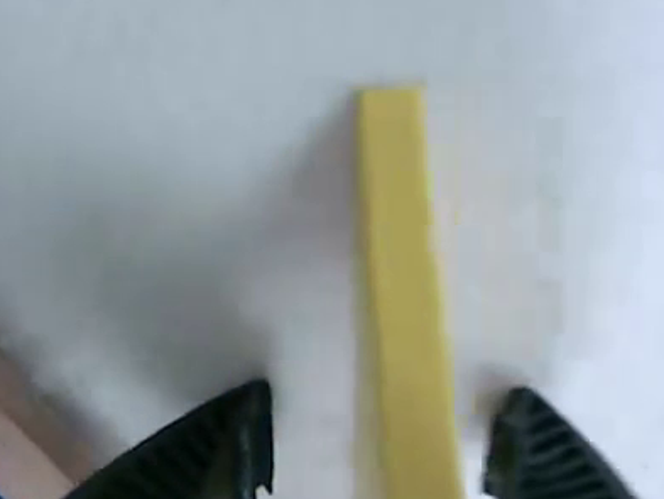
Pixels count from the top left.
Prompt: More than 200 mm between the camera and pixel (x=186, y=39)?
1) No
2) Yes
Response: 1

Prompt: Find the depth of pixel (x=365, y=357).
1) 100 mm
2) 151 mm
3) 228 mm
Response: 1

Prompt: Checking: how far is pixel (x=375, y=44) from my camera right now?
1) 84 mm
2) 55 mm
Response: 1

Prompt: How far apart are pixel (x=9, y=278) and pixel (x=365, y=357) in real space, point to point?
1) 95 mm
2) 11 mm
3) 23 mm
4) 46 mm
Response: 4

